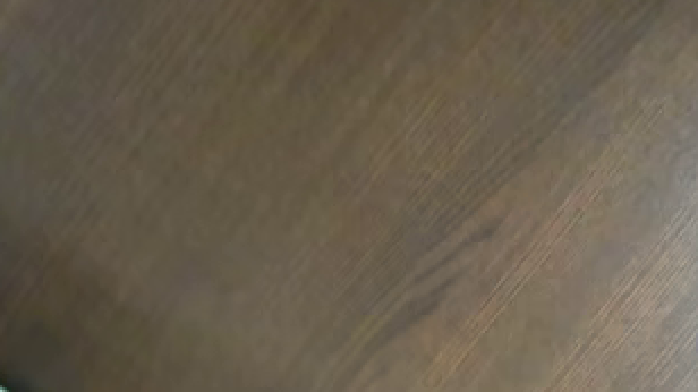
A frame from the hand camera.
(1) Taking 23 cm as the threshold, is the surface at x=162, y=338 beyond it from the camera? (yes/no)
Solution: yes
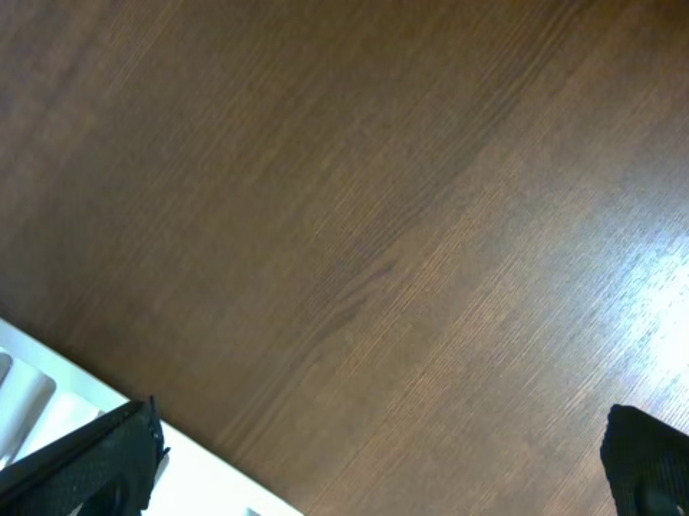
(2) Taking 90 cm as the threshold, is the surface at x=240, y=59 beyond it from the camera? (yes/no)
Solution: no
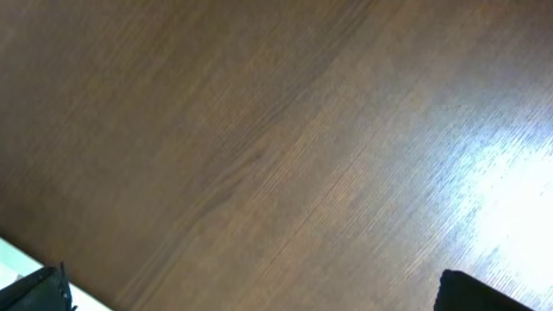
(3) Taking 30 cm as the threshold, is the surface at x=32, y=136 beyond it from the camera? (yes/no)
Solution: yes
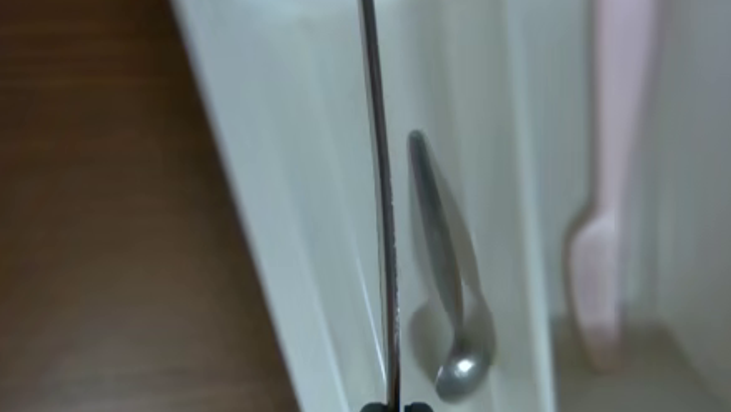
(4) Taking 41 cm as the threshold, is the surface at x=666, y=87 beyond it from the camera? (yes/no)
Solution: no
